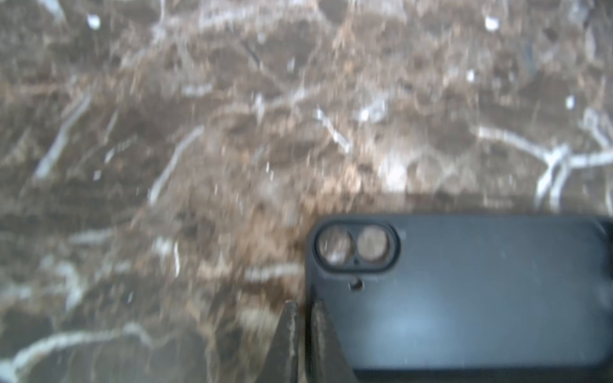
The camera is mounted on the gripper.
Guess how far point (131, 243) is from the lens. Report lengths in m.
0.10
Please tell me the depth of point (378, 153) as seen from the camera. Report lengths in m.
0.11
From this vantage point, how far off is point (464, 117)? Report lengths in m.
0.11
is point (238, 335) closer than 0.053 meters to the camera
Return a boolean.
false
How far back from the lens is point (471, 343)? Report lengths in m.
0.10
